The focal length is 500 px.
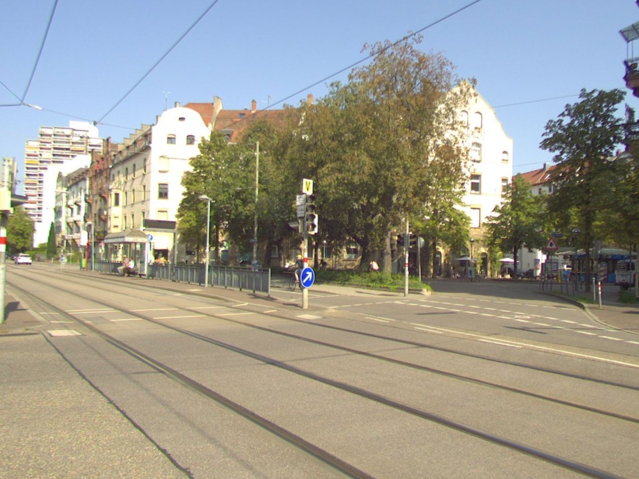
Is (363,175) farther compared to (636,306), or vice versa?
(363,175)

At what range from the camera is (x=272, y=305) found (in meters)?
15.2

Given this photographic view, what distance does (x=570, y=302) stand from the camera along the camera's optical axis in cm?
2075

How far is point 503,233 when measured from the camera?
42.8m

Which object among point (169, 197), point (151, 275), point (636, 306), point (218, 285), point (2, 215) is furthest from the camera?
point (169, 197)

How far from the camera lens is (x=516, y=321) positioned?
12.6 metres

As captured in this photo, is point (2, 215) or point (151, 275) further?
point (151, 275)

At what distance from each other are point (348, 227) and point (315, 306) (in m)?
18.9

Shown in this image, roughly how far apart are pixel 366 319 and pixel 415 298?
30.8ft

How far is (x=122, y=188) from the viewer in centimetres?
7548

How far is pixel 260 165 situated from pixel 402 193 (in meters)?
18.8

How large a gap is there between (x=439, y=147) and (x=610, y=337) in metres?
17.5

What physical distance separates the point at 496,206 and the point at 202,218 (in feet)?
102

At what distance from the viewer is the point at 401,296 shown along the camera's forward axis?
22039mm

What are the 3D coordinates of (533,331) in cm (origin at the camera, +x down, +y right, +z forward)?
(194, 464, 1057)

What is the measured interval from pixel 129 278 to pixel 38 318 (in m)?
22.4

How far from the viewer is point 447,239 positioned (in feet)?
140

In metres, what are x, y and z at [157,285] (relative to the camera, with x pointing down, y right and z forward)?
(2.18, -7.95, 24.87)

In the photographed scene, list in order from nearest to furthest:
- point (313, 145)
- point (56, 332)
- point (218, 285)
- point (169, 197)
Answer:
point (56, 332), point (218, 285), point (313, 145), point (169, 197)

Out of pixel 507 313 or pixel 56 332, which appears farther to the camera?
pixel 507 313

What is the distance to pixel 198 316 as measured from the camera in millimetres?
12647

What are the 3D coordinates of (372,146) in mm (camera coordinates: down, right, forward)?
(-4357, 2575, 24117)

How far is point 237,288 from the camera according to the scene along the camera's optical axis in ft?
67.7
